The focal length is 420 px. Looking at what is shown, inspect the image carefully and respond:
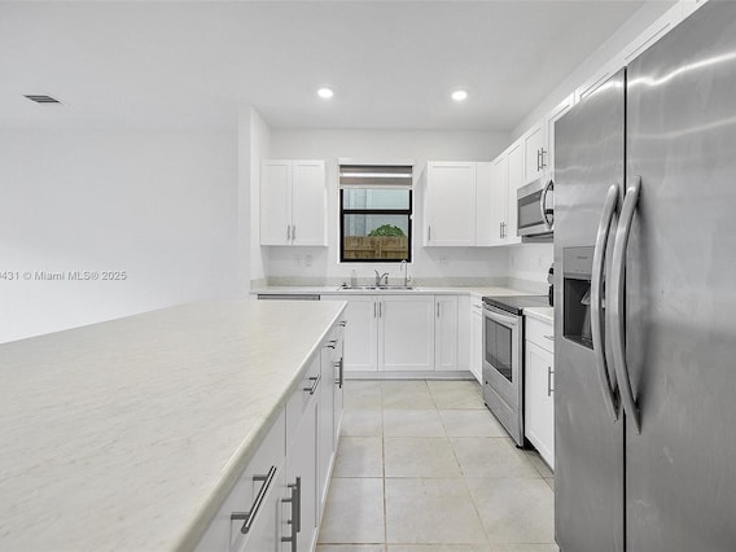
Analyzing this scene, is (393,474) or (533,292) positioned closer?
(393,474)

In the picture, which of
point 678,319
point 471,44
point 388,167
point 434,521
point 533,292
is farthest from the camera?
point 388,167

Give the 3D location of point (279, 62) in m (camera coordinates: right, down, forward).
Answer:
(-0.68, -1.63, 3.23)

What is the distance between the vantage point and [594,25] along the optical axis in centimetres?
267

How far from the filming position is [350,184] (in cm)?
477

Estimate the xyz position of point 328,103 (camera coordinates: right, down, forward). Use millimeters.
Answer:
(-372, -1640, 3993)

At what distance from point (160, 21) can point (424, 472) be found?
3.21m

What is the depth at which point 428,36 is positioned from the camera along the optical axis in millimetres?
2836

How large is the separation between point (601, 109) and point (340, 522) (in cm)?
191

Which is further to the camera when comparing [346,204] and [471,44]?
[346,204]

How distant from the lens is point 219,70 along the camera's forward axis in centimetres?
340

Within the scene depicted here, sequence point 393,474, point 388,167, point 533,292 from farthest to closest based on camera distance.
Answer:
point 388,167
point 533,292
point 393,474

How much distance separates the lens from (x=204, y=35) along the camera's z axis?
287 centimetres

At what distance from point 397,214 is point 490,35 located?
2301 mm

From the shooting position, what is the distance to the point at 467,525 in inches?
73.3

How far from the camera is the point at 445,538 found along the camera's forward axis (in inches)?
69.7

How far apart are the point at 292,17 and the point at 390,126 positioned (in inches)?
82.6

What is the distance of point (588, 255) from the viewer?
1.33m

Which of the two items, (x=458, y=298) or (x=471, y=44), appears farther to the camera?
(x=458, y=298)

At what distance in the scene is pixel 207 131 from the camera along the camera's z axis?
5007 millimetres

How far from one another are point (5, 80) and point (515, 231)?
4602 mm

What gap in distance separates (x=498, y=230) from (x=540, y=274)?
1.96 feet

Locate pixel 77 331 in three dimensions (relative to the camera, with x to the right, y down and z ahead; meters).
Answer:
(-1.03, 0.19, 1.50)
